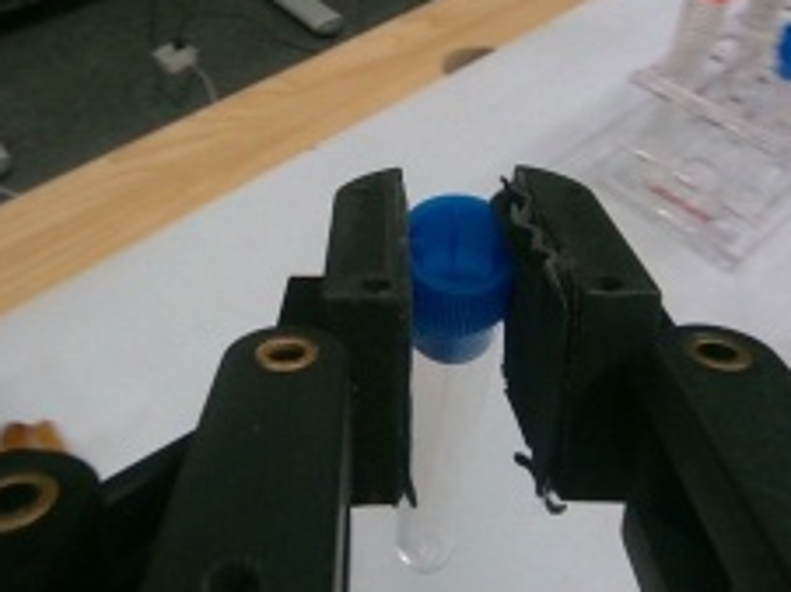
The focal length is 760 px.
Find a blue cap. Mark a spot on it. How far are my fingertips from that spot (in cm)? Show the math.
Where the fingertips would meet: at (449, 262), depth ≈ 11.4 cm
Blue cap: at (460, 253), depth ≈ 9.4 cm
Ahead = object depth - fingertip depth = 9.4 - 11.4 = -2.0 cm
Right of the fingertips ≈ 0.0 cm
Down from the fingertips ≈ -0.2 cm
Total distance = √(ahead² + right² + down²) = √((-2.0)² + 0.0² + (-0.2)²) = 2.0 cm
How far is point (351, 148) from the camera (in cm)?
42.7
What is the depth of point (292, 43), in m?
1.64
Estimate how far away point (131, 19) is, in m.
1.73
